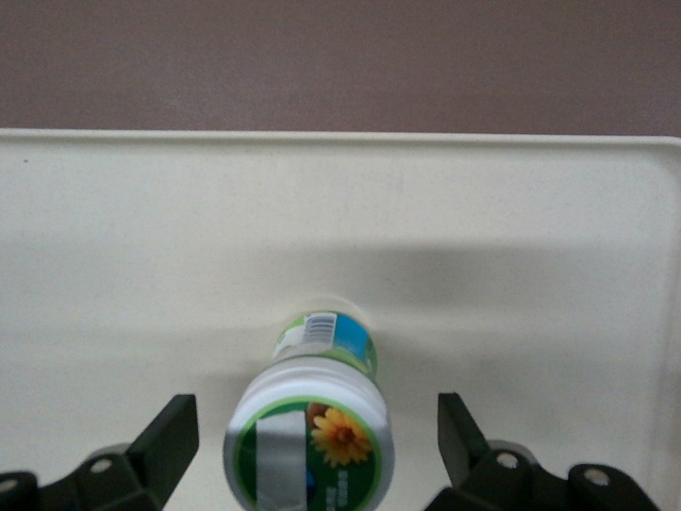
**Question:** Does the cream tray at (x=511, y=233) lie beyond 0.5 meters of the camera?
**Answer:** no

**Question:** Pixel (x=300, y=269): how much farther than the green gum at (x=311, y=426) in m?
**Answer:** about 0.079 meters

**Question:** Depth to pixel (x=265, y=423), please. Give it in m.
**Answer:** about 0.124 meters

**Question:** How much extra distance from the camera does pixel (x=544, y=67) have compared with pixel (x=161, y=447) in m?
**Answer:** about 0.077 meters

**Question:** At what distance from the camera does pixel (x=63, y=39) appear in m?
**Answer:** about 0.191 meters

